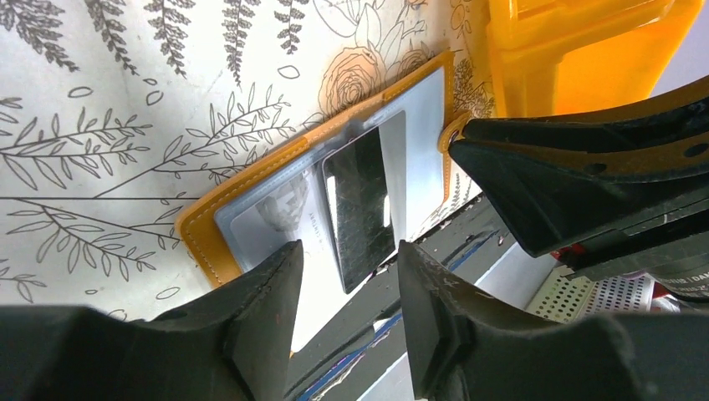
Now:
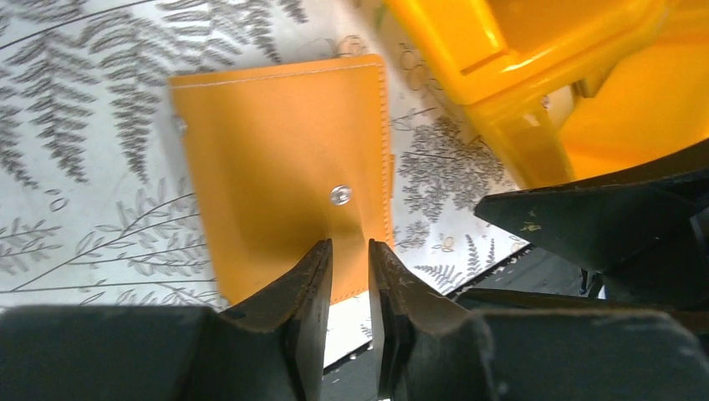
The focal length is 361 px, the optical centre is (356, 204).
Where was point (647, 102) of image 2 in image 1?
[601, 70]
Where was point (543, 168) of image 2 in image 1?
[540, 116]
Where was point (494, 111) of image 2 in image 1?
[532, 58]
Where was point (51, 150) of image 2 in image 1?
[157, 28]
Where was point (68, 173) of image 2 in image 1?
[170, 60]
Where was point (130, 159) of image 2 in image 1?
[229, 54]
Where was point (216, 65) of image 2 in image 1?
out of view
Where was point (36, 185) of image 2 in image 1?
[134, 71]
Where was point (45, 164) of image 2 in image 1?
[148, 45]
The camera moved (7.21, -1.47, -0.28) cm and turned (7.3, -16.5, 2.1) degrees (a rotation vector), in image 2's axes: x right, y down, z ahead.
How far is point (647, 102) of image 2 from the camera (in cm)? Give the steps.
Same point in image 1: (601, 70)
Lens distortion: small
With the camera's turn undone = (601, 70) rotated by (-7.3, 16.5, -2.1) degrees = (771, 77)
Parallax in x = 771 − 647 = 124 px
Pixels from centre = 771 − 356 = 415 px
Depth = (focal length × move right − pixels from centre × move ahead) ÷ parallax = (361 × 7.21 − 415 × (-0.28)) ÷ 124 = (2602.81 − (-116.2)) ÷ 124 = 2719.01 ÷ 124 = 21.9 cm
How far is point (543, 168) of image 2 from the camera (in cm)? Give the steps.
Same point in image 1: (540, 116)
Lens distortion: small
With the camera's turn undone = (540, 116) rotated by (-7.3, 16.5, -2.1) degrees = (687, 140)
Parallax in x = 687 − 543 = 144 px
Pixels from centre = 687 − 356 = 331 px
Depth = (focal length × move right − pixels from centre × move ahead) ÷ parallax = (361 × 7.21 − 331 × (-0.28)) ÷ 144 = (2602.81 − (-92.68)) ÷ 144 = 2695.49 ÷ 144 = 18.7 cm
